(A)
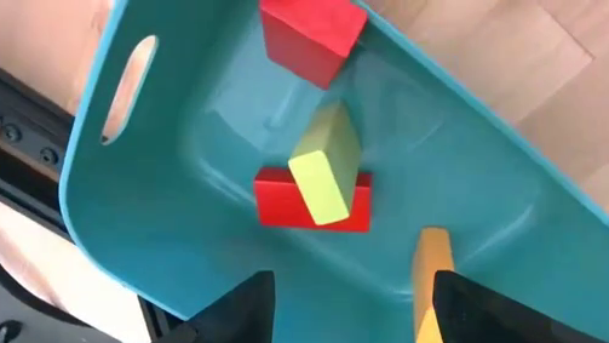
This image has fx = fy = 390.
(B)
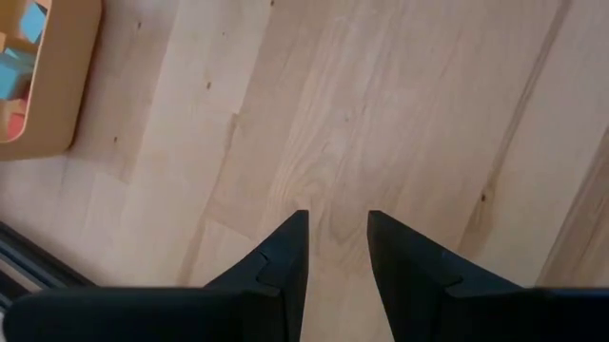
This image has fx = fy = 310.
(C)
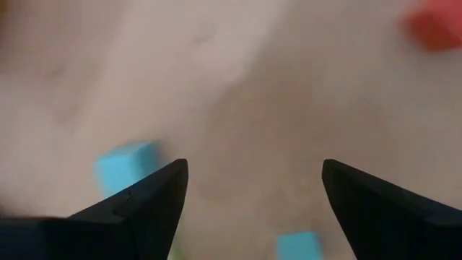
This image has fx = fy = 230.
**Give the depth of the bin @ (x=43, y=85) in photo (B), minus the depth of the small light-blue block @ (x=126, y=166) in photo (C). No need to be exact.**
4 in

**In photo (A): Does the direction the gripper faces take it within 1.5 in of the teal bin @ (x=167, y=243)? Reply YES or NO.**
NO

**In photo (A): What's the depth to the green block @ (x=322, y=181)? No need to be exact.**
6 in

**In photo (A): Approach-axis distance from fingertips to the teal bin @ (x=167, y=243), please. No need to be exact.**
3 in

